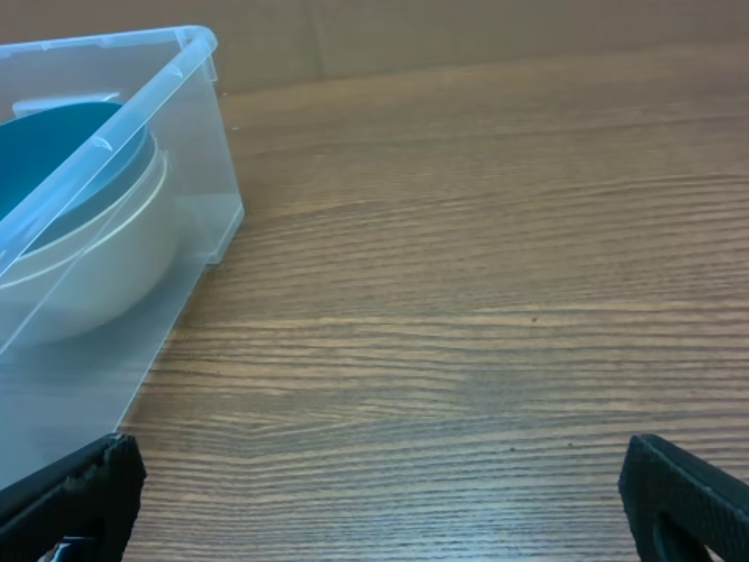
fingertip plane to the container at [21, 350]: 10.7 centimeters
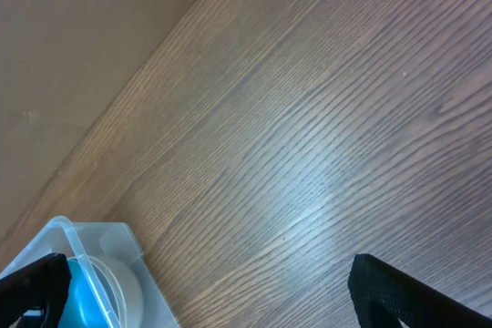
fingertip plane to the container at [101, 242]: 31.9 centimeters
